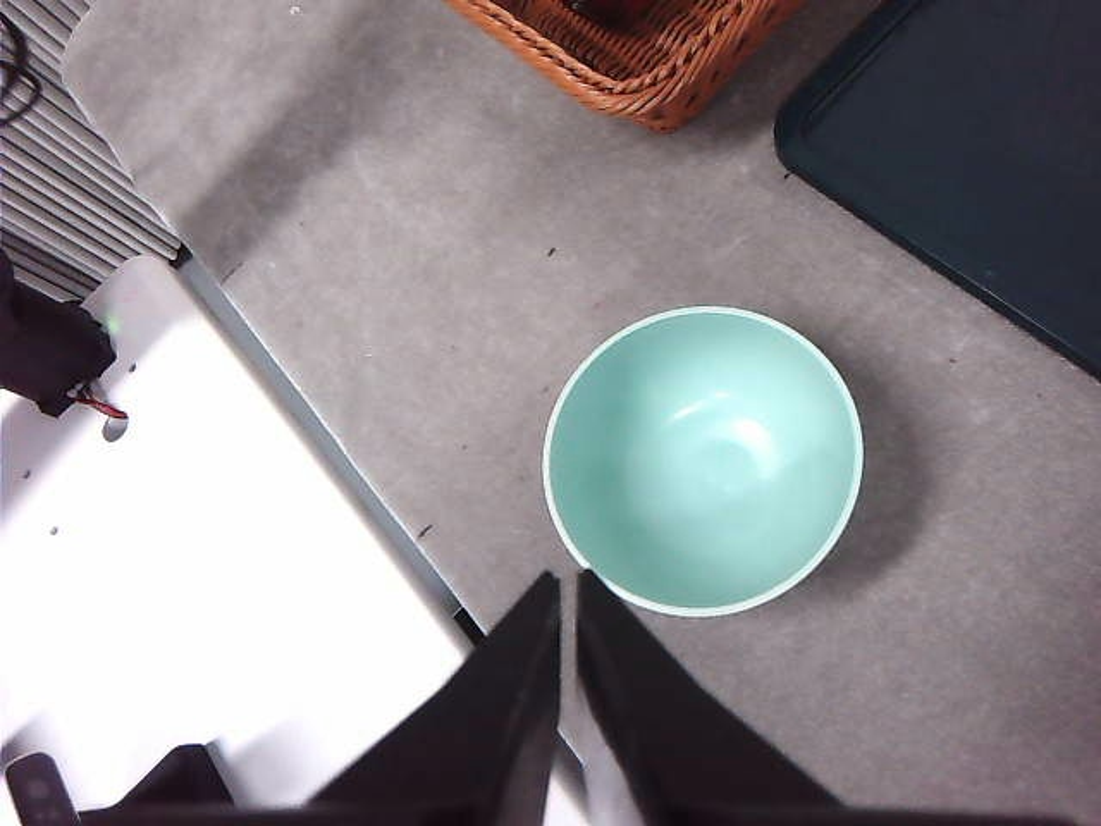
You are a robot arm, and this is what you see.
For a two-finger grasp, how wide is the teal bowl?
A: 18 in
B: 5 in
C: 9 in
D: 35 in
B
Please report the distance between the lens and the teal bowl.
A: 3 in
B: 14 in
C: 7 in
B
